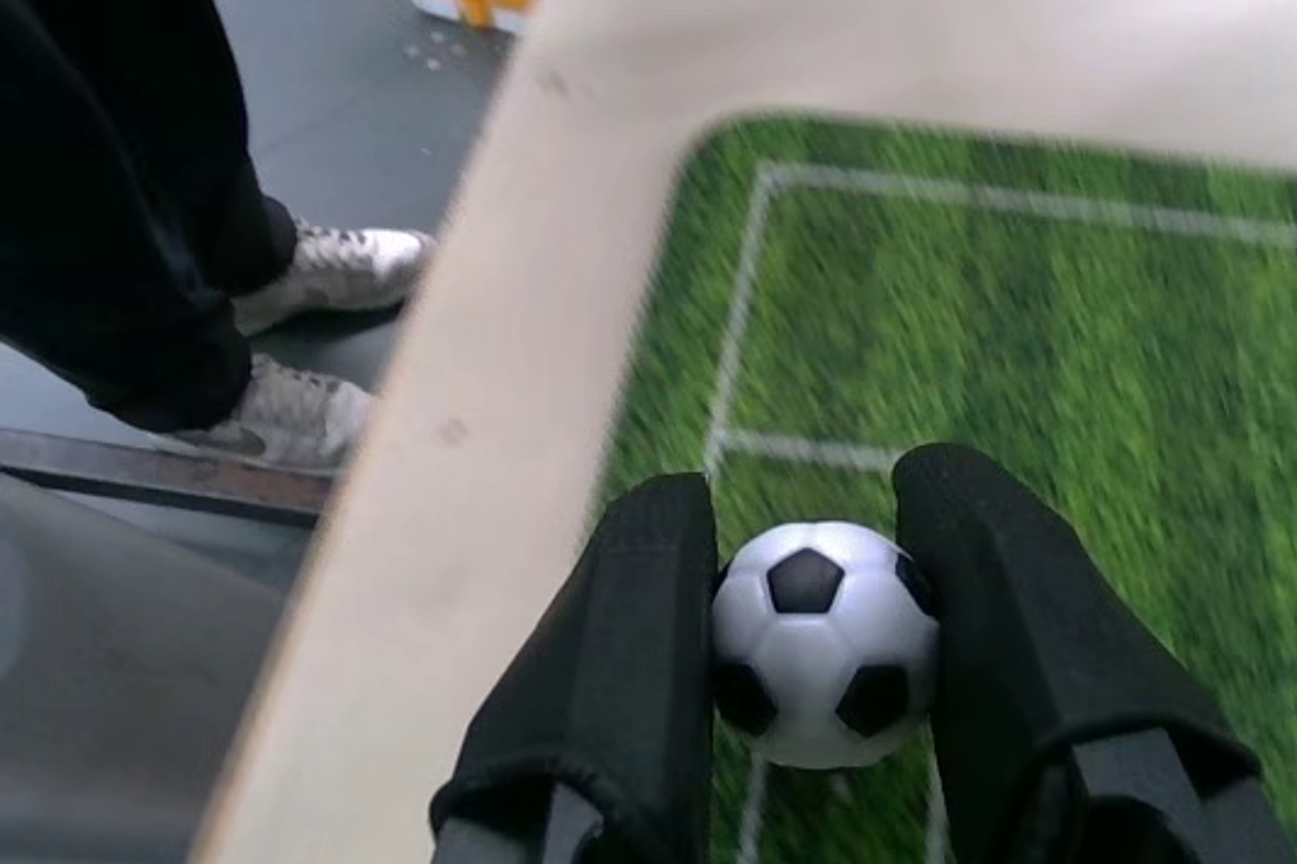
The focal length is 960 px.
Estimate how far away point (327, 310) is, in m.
0.826
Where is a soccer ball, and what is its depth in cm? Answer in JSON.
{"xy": [826, 643], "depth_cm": 7.7}
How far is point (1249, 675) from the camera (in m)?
0.112
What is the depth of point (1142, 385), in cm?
13.3
